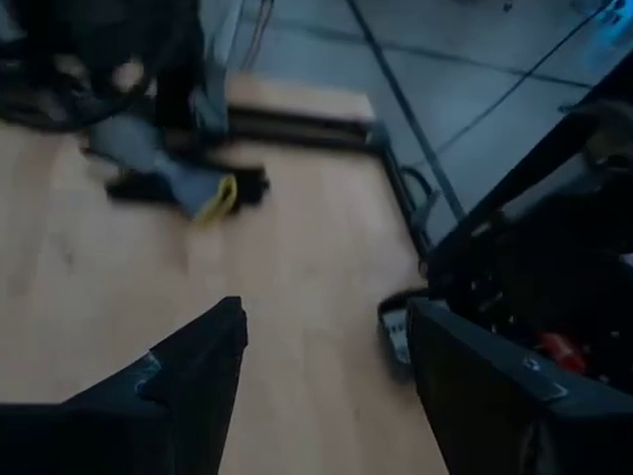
Operator: How far does the black work glove at pixel column 136, row 188 lie from the point of view of this shot? (Unit: cm)
Robot: 54.2
Operator: Verify: the spot at column 293, row 41 has smaller depth from the camera than the spot at column 546, row 317. (yes/no)
Robot: no
Operator: how far behind the spot at column 60, row 56, depth-wise, is the spot at column 528, row 70? (Unit: cm)
Robot: 304.5
Operator: closest to cam between the spot at column 551, row 352 and the spot at column 511, row 131?
Robot: spot at column 551, row 352
